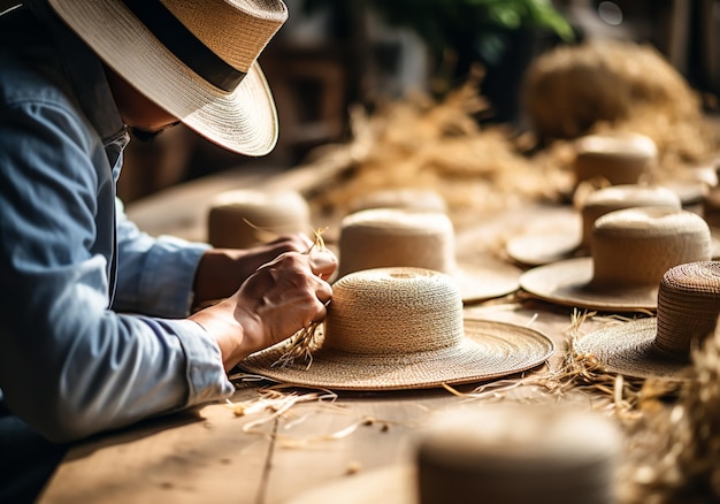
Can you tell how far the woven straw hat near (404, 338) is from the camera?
Around 6.4 feet.

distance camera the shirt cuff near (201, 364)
It's 5.8 feet away.

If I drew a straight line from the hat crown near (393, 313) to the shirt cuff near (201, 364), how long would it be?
Estimated: 1.0 feet.

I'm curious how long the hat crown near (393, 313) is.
0.6 feet, roughly.

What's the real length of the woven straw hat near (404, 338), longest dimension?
Around 1.3 feet, longest side.

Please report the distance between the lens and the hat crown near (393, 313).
Estimated at 6.4 feet.

